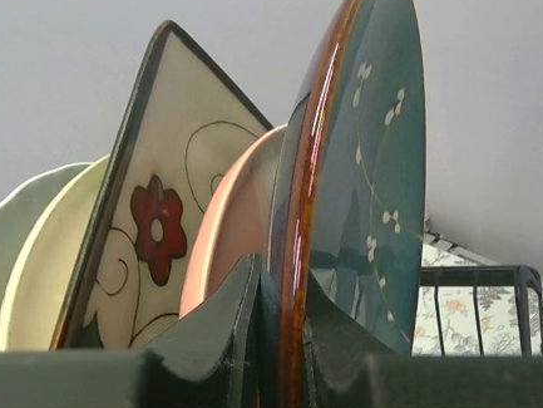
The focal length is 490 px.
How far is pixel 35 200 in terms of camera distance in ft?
0.82

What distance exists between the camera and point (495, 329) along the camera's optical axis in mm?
541

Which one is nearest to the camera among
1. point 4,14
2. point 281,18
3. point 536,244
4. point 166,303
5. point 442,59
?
point 166,303

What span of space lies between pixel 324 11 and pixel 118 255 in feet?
1.44

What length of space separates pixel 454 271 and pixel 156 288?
8.05 inches

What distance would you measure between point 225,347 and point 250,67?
439mm

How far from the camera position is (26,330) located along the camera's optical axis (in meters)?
0.19

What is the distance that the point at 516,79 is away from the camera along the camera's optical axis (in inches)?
19.21

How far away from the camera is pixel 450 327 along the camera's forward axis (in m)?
0.56

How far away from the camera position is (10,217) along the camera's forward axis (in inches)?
9.38

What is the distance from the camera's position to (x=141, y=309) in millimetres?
170

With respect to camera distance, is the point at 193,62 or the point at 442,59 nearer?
the point at 193,62

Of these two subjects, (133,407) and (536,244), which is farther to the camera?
(536,244)

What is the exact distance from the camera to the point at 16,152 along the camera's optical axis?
382 mm

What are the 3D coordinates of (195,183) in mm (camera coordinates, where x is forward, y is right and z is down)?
(208, -32, -8)

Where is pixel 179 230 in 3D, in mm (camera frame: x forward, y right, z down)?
(196, -36, 10)

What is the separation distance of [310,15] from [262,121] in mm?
305

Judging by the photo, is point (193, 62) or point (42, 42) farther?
point (42, 42)

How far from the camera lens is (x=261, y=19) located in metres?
0.48

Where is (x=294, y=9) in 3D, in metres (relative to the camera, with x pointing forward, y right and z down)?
(0.502, 0.023, -0.199)

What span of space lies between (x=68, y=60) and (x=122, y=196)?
0.898 ft

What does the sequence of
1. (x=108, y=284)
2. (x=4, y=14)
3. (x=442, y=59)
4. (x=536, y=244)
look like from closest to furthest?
(x=108, y=284), (x=4, y=14), (x=442, y=59), (x=536, y=244)

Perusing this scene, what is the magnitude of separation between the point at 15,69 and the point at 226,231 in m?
0.29
